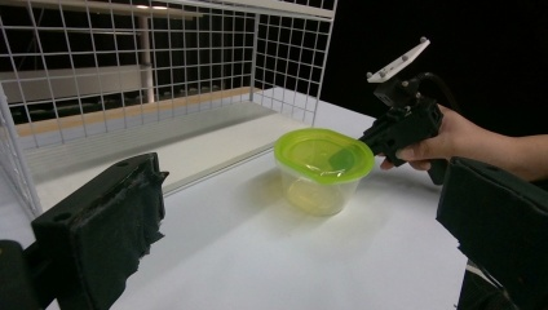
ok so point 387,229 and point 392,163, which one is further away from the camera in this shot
point 392,163
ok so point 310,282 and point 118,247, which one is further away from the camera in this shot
point 310,282
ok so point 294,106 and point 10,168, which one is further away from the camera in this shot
point 294,106
